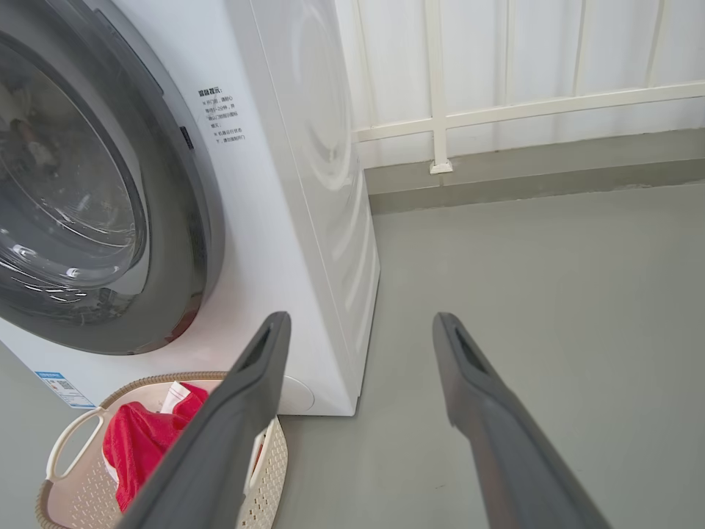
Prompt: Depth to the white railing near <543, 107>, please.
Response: 1.204 meters.

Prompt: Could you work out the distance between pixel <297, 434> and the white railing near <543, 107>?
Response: 1.233 meters.

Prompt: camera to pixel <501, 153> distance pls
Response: 1.381 meters.

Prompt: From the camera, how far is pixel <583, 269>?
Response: 0.831 meters.

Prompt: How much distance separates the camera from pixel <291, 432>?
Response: 0.602 meters.

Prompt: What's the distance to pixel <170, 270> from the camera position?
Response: 0.401 meters.

